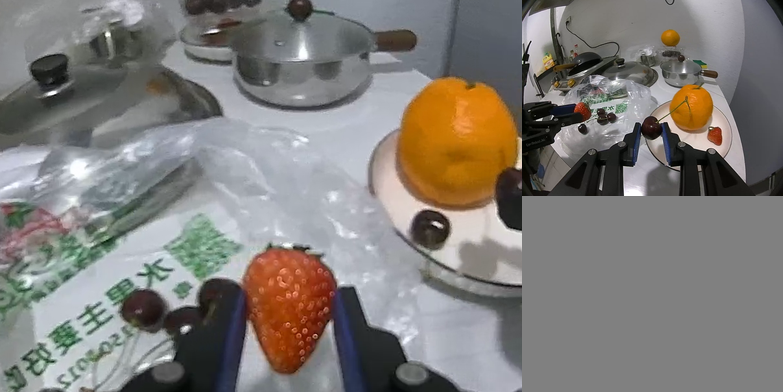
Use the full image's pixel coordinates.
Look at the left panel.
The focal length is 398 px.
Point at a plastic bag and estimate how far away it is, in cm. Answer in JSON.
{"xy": [134, 248], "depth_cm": 28.1}
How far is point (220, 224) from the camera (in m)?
0.296
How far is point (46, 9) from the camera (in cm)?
48.9
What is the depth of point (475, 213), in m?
0.286
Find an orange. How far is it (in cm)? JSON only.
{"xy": [459, 150], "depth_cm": 24.6}
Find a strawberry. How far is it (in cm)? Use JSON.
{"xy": [289, 311], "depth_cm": 11.7}
